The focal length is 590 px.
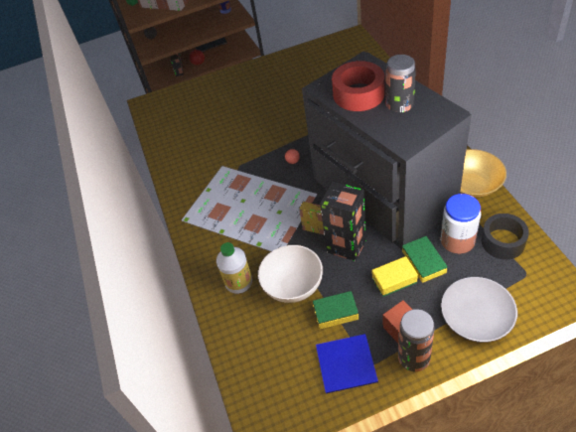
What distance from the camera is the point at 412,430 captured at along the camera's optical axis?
91.5cm

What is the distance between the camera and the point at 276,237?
147.4 centimetres

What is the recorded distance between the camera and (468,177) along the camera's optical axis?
151.5 cm

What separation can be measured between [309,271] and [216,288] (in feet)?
0.741

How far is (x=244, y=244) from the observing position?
1475 millimetres

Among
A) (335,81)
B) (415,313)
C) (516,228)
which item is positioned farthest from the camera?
(516,228)

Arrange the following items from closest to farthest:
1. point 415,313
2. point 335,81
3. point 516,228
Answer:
point 415,313, point 335,81, point 516,228

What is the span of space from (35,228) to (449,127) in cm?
212.4

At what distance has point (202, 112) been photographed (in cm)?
182.3

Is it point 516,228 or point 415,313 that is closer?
point 415,313

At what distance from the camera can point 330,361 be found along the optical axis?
123.9 centimetres

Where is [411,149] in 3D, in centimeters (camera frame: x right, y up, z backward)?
(25.3, 13.6, -118.3)

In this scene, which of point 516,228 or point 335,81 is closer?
point 335,81

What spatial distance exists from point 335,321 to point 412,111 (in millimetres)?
486

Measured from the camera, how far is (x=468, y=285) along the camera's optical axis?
4.250ft

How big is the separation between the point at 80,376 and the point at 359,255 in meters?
1.328

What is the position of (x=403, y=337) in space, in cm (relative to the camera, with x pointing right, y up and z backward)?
(22.2, -23.2, -111.7)

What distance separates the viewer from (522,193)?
247.9 cm

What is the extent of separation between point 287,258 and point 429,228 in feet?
1.168

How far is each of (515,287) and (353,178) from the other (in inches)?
17.45

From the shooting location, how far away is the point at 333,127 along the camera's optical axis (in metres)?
1.310

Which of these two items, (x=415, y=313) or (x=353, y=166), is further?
(x=353, y=166)

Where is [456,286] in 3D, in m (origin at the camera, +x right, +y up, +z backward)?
(0.375, -0.157, -1.291)
